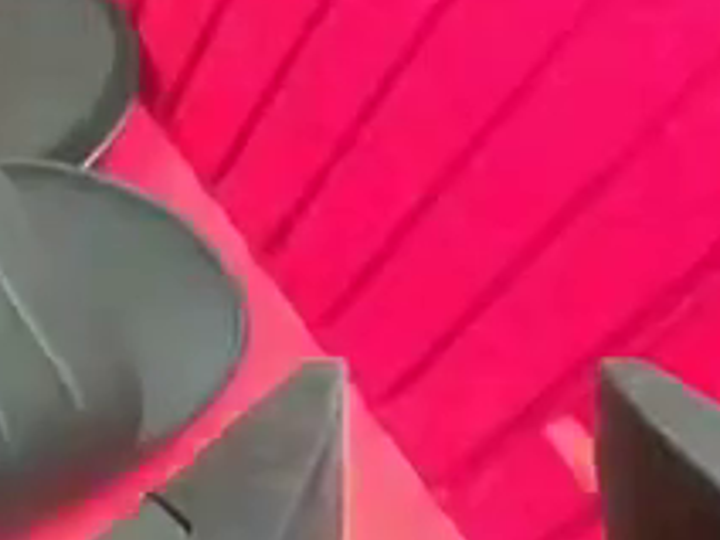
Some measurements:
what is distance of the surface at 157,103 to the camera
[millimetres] 377
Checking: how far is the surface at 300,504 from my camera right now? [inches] 3.0
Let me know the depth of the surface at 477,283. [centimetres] 30.5
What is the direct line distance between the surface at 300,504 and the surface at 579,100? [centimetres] 20.8
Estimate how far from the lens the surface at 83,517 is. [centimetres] 28.3
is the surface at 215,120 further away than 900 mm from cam nope
